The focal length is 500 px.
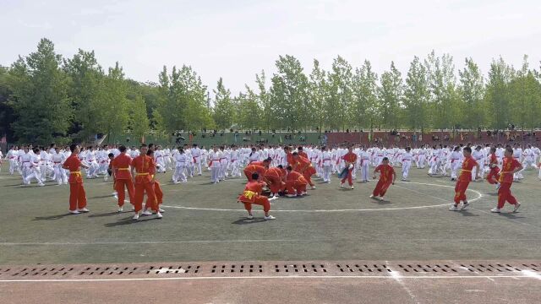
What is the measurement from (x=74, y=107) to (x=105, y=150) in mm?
39548

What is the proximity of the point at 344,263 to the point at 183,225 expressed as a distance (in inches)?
229

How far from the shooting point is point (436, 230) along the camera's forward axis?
13.1 metres

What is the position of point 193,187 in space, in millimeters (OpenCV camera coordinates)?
(-3936, 1828, 25203)

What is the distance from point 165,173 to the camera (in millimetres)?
36750

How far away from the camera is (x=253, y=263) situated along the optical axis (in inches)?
380

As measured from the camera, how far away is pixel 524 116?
225 feet

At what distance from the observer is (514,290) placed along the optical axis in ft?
25.9

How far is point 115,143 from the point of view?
2844 inches

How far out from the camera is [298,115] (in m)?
68.6

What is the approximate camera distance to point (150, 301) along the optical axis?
24.8 ft

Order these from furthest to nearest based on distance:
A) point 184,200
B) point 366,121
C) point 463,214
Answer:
point 366,121
point 184,200
point 463,214

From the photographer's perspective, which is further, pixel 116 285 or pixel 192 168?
pixel 192 168

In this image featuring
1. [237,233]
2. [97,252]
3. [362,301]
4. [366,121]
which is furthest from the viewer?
[366,121]

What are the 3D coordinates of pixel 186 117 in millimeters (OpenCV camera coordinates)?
(-11803, -4804, 69500)

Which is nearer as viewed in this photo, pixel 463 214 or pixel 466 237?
pixel 466 237

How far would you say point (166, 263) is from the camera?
985 cm

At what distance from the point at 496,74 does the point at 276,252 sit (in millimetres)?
69334

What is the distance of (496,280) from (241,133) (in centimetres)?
7089

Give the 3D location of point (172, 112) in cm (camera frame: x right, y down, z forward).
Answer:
(-1389, -559, 7044)

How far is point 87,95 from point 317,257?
218ft

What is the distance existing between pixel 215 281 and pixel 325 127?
64902 millimetres

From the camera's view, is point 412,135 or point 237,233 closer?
point 237,233
